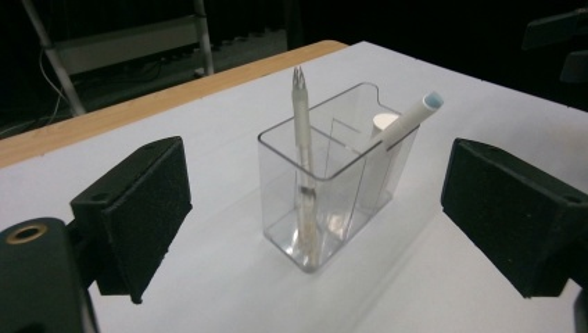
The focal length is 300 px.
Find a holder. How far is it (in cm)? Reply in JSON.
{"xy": [347, 188], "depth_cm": 19.8}
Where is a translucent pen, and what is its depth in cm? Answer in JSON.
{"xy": [301, 125], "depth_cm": 21.7}
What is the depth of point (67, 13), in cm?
154.7
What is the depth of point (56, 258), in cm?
5.2
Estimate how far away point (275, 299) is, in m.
0.22
